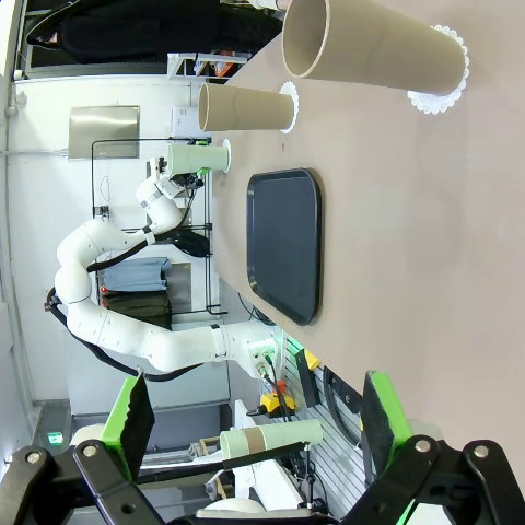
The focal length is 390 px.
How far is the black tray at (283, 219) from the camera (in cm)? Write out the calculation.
True size ≈ 26.6 cm
Opposite edges: (284, 171), (284, 313)
Size in pixels = 313 - 171 = 142 px
Depth = focal length · true size / size in pixels = 390 · 26.6 / 142 = 73.1 cm
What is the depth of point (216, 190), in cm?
121.8
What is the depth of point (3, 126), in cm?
351.8
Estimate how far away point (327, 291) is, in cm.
59.8
